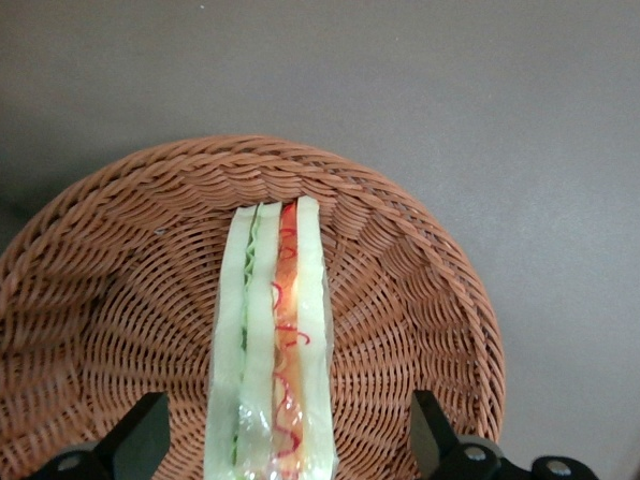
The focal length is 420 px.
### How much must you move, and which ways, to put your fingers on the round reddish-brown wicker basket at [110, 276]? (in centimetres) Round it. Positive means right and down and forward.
[-13, -3, 10]

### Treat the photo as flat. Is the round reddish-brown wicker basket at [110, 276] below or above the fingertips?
above

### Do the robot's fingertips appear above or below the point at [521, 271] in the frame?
below

